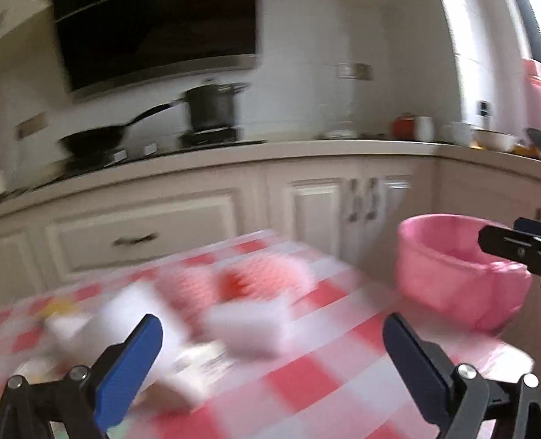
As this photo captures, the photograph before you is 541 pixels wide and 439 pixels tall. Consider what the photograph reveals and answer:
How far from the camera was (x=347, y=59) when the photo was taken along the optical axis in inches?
45.92

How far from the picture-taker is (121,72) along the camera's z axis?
2.982 ft

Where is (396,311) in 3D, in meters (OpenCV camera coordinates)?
(0.163, 0.115, 0.302)

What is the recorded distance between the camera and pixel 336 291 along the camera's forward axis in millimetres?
366

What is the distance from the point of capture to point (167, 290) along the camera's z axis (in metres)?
0.294

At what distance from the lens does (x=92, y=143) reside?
774 mm

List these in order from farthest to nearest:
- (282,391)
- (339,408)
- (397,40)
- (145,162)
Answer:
(397,40)
(145,162)
(282,391)
(339,408)

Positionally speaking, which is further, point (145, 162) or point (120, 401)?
point (145, 162)

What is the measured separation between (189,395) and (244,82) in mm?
1244

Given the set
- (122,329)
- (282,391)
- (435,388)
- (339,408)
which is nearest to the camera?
(435,388)

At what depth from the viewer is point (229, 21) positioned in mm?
874

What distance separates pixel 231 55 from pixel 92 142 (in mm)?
665

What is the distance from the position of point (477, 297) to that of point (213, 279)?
0.331m

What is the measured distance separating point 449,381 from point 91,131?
3.306 feet

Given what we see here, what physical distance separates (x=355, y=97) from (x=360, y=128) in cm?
16.9

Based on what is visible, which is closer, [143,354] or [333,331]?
[143,354]

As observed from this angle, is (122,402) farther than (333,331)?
No

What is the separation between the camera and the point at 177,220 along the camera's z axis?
2.276ft

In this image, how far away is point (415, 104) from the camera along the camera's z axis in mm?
1086

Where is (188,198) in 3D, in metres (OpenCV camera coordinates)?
(-0.217, -0.057, 0.684)

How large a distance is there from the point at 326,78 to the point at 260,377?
132.1 cm

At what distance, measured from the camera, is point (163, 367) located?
167 millimetres

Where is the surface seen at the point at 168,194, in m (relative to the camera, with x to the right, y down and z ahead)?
(-0.268, -0.070, 0.668)
